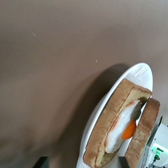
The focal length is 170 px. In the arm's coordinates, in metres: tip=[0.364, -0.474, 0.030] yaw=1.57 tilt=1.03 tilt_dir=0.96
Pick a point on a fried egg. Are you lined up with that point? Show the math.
Fried egg: at (123, 130)
Going straight down, the gripper lands at: (77, 160)
Error right in the image ≈ 0.082 m
Error up in the image ≈ -0.019 m (as if seen from straight overhead; perspective puts the point's pixel above the landing spot)
Image right, in the arm's axes = (cos(yaw), sin(yaw)) = (cos(1.57), sin(1.57)) = (0.001, 1.000)
Image up, in the arm's axes = (-sin(yaw), cos(yaw)) = (-1.000, 0.001)
Move = error right * image right + error up * image up = 0.082 * (0.001, 1.000) + (-0.019) * (-1.000, 0.001) = (0.019, 0.082) m
Goal = tip + move = (0.364, -0.474) + (0.019, 0.082) = (0.383, -0.392) m
Length of the move = sqrt(0.019^2 + 0.082^2) = 0.084 m
Lined up (within 0.02 m)? 0.084 >= 0.02, so no
